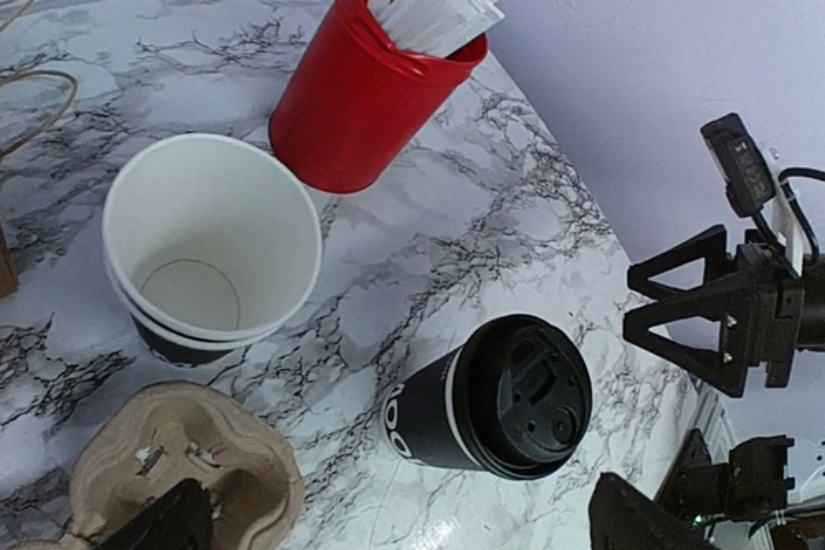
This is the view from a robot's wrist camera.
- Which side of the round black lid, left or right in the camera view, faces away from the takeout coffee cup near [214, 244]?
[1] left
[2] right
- [2] right
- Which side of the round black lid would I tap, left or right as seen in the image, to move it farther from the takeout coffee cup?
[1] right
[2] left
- [2] left
